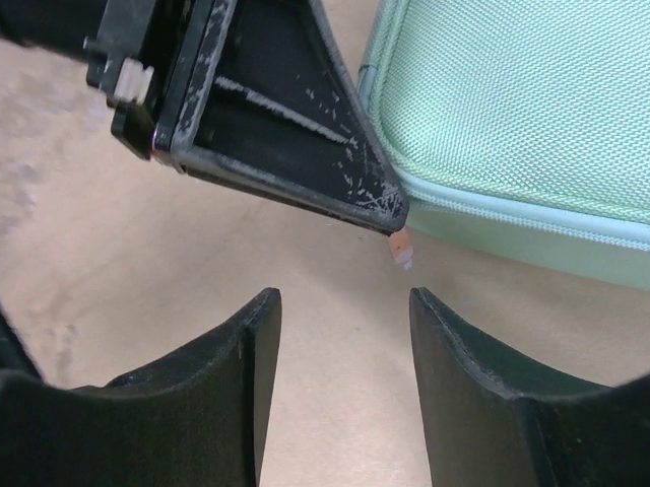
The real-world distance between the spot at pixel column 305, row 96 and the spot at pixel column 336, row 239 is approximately 131 mm.
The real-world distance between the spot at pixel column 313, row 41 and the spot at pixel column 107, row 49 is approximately 60 mm.
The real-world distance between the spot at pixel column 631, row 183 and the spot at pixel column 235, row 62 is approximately 130 mm.
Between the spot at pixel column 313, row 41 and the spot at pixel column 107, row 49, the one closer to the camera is the spot at pixel column 107, row 49.
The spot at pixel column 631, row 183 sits 136 mm from the camera.
